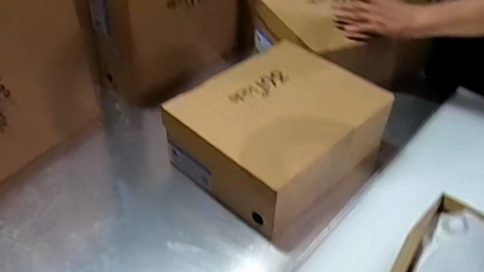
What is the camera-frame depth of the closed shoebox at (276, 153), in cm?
86.3
